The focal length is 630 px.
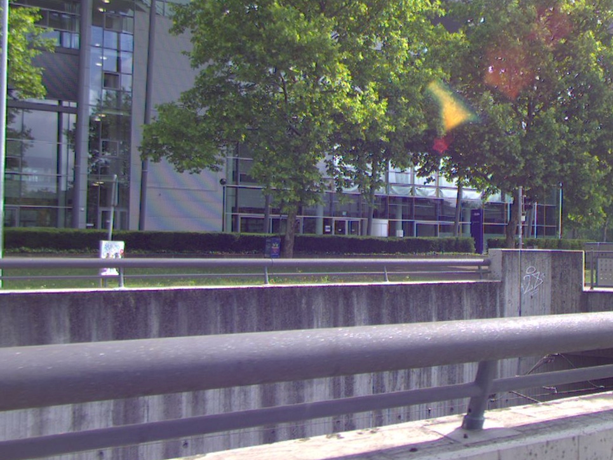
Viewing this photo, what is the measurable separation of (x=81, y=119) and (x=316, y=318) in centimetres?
3752

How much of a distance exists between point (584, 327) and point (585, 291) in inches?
29.6

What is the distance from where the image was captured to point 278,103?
24280 mm

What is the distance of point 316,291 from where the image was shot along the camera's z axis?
10516 millimetres

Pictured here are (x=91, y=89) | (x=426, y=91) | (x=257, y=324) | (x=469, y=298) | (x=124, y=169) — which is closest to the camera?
(x=257, y=324)

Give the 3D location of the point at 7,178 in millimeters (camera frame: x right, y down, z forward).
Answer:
(-18421, -3053, 40694)

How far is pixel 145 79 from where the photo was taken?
42.2m

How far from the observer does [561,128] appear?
25.9 metres

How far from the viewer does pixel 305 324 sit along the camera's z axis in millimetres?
10402

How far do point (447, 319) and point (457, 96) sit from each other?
1504cm

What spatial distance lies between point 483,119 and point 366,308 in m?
23.0

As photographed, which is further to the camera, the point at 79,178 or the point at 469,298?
the point at 79,178

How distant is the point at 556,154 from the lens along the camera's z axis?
25394mm

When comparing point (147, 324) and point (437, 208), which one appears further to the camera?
point (437, 208)

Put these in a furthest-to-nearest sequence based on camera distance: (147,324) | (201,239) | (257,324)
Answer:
(201,239) → (257,324) → (147,324)

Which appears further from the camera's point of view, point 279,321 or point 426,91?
point 426,91

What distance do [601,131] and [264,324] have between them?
22542 millimetres

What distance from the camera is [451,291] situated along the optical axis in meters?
11.7

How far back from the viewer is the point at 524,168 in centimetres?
2543

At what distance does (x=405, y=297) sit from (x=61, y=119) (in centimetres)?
3843

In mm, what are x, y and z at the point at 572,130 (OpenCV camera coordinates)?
(11822, -4264, 26789)

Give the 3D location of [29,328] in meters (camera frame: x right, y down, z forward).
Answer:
(-3.63, 1.25, 8.67)

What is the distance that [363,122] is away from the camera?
22.7 metres
